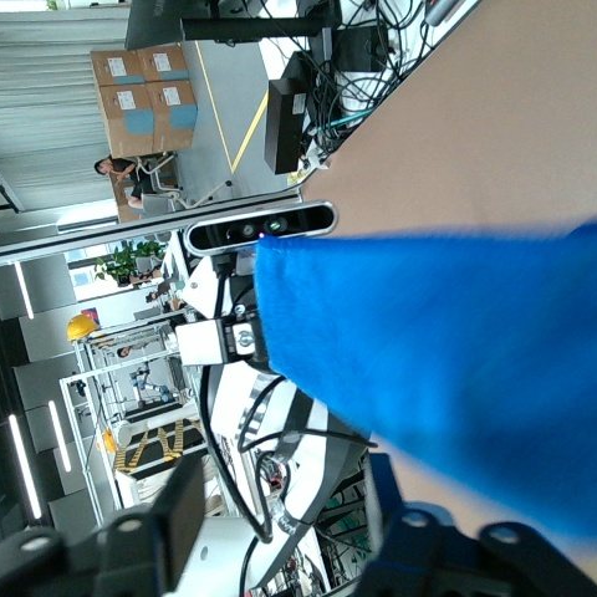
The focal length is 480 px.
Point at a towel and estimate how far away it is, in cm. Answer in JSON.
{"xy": [476, 348], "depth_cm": 15.6}
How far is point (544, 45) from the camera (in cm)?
63.7
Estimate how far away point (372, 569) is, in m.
0.09
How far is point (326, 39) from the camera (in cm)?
109.7
